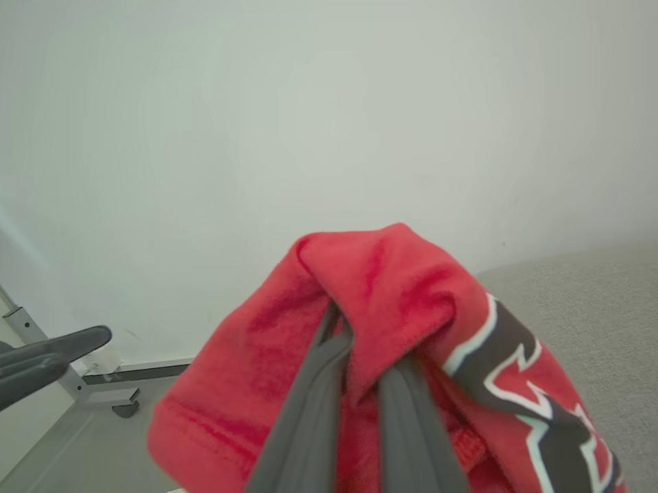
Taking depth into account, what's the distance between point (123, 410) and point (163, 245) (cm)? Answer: Straight line: 48.5cm.
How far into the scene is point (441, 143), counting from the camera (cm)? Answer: It's about 62.7cm away.
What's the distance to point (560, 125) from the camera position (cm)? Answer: 56.9cm or so.
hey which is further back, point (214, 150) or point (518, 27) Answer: Point (214, 150), it's more distant.
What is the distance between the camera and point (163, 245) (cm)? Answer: Approximately 85.3cm.
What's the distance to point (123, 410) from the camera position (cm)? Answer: Depth: 93.1cm.
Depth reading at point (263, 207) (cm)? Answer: Close to 75.9cm.
